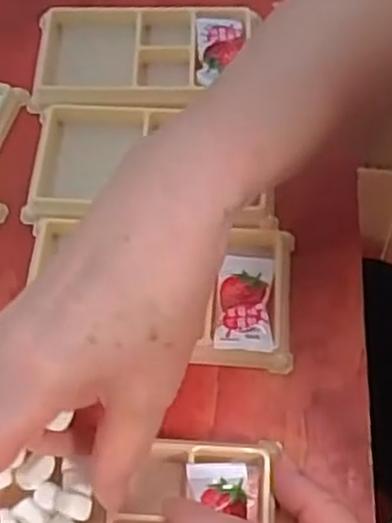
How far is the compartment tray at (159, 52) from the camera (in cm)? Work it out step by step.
Edges: (39, 26), (258, 23)
True span ≈ 13.4 cm
Span in the image = √((258 - 39)² + (26 - 23)²) = 219 px
Focal length ≈ 720 px
Depth = focal length × true span / span in the image = 720 × 13.4 / 219 = 44.1 cm
